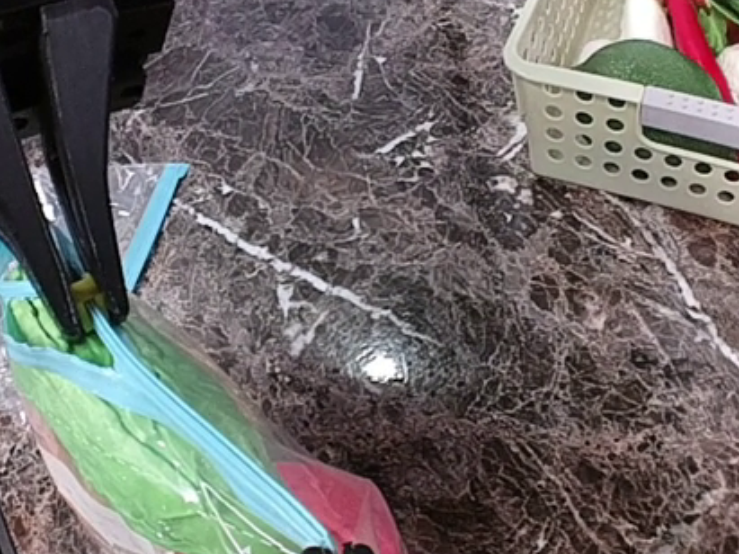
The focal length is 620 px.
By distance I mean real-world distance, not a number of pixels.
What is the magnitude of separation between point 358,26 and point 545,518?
35.9 centimetres

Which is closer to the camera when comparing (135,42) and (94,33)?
(94,33)

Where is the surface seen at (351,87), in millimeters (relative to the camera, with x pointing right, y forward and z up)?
(-11, 396, 126)

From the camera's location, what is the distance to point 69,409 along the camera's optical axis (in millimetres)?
136

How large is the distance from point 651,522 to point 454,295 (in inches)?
5.47

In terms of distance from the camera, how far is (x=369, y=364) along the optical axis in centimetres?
28.6

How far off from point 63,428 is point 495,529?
0.170 meters

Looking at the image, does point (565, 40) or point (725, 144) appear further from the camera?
point (565, 40)

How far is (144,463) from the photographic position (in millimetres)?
127

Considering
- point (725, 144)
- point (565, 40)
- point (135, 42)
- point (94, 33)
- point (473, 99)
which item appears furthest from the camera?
point (473, 99)

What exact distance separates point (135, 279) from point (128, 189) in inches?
3.35

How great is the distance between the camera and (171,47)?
489mm

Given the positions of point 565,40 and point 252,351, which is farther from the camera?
point 565,40

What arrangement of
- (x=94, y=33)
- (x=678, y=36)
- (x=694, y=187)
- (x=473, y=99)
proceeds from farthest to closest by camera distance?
(x=473, y=99), (x=678, y=36), (x=694, y=187), (x=94, y=33)

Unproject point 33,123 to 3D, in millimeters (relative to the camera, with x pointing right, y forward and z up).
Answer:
(-106, 170, 48)

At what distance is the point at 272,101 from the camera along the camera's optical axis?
0.409m

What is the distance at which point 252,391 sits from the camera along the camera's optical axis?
0.292 m

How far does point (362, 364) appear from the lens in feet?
0.940

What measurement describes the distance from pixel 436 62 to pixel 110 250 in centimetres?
30.6

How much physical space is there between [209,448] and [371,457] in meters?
0.149

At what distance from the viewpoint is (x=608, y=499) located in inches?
8.91

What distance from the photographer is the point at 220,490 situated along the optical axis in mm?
121

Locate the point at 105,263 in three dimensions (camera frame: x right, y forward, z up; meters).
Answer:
(-0.063, 0.138, 0.003)
